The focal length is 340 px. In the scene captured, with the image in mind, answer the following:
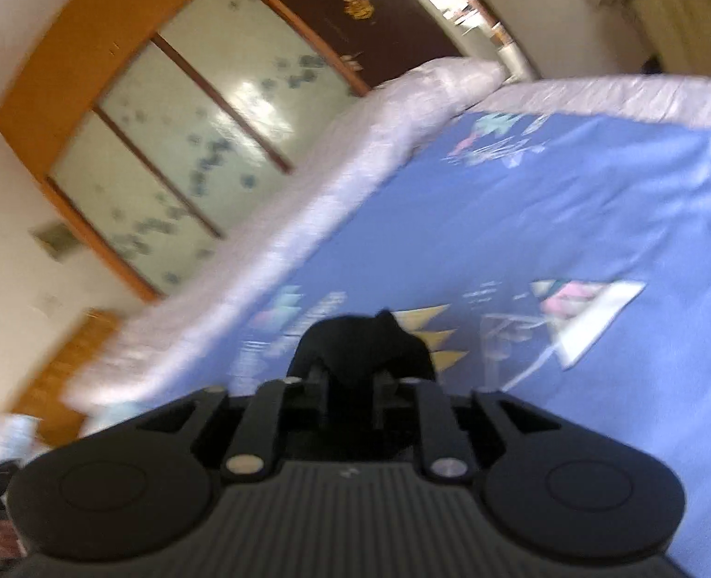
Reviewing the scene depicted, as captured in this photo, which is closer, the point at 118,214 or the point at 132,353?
the point at 132,353

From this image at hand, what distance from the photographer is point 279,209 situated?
1206 millimetres

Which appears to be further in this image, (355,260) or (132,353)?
(132,353)

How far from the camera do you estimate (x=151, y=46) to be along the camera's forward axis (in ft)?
5.38

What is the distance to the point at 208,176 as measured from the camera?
6.886ft

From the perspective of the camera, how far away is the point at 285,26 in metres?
1.81

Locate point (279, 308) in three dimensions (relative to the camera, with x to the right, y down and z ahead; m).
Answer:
(-0.182, 0.047, 0.826)

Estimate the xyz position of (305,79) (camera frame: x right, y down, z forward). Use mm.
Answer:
(-321, -1387, 1985)

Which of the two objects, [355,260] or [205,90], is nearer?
[355,260]

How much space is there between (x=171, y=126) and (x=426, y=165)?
196.1 cm

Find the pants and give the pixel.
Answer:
[368,352]

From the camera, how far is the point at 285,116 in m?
2.05

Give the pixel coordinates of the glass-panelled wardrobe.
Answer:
(178,138)

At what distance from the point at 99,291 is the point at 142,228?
22.44 inches

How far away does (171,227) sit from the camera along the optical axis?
2164 millimetres

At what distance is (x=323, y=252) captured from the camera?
875mm

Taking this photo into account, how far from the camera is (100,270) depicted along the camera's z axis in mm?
1911

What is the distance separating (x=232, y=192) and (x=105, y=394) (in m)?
1.55

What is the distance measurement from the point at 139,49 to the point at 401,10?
198.3cm
